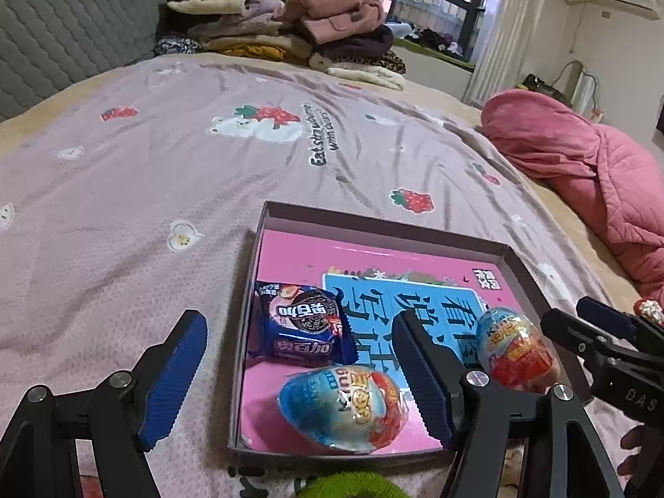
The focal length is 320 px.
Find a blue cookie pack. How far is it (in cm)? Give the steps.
Location: (300, 323)
Opposite edges: (252, 318), (349, 328)
Size in pixels = √((349 − 252)² + (328 − 318)²) = 98 px
Actual size ≈ 6.7 cm
Depth = focal length × actual size / size in pixels = 320 × 6.7 / 98 = 21.9 cm
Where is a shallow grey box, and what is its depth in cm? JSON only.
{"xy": [306, 221], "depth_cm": 31.5}
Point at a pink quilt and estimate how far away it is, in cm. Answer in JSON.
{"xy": [528, 124], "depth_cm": 68.1}
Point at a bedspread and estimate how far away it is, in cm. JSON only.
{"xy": [49, 270], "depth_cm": 19.6}
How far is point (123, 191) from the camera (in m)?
0.297
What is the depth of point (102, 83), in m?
0.558
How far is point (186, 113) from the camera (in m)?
0.484
